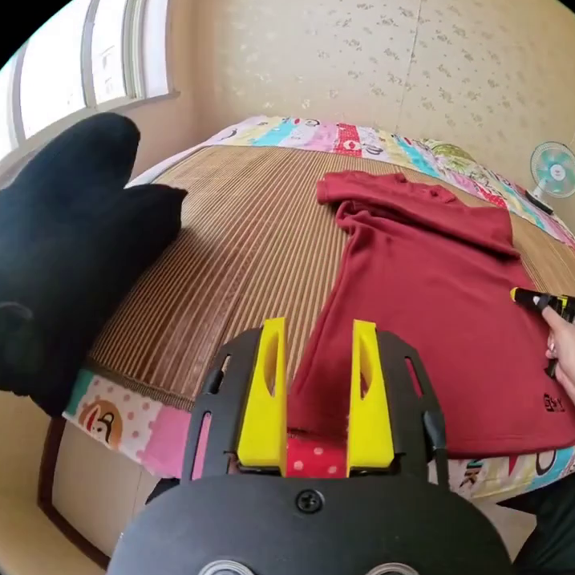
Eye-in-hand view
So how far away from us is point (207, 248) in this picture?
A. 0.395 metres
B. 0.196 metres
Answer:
A. 0.395 metres
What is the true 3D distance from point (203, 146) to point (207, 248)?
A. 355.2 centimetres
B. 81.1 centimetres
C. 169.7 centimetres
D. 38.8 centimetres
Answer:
B. 81.1 centimetres
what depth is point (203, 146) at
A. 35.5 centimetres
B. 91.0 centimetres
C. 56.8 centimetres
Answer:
B. 91.0 centimetres
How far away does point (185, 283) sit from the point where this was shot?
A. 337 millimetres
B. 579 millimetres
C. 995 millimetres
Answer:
A. 337 millimetres
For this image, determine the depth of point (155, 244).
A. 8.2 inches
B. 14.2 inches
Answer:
B. 14.2 inches
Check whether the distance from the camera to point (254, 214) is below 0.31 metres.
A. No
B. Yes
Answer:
A. No
